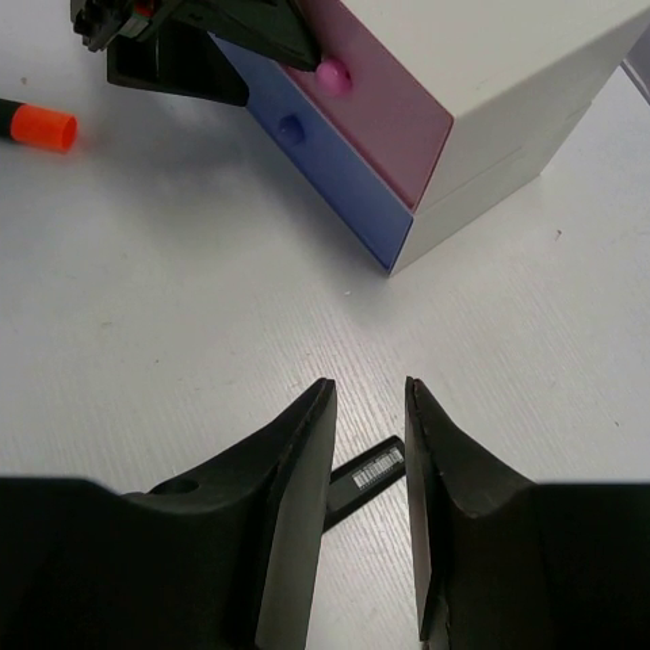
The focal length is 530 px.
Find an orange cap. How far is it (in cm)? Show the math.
Pixel: (41, 127)
Opposite edges: (39, 147), (48, 110)
Span in the image = sqrt((48 - 39)**2 + (147 - 110)**2) = 38 px
Physical span ~ 2.5 cm
Depth = focal length * physical span / span in the image = 530 * 2.5 / 38 = 34.9 cm
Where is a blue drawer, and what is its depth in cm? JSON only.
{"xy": [341, 176], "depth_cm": 34.5}
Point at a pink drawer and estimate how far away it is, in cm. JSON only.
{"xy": [386, 115], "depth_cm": 26.6}
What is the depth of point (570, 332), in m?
0.39
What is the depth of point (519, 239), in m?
0.41
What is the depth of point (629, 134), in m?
0.47
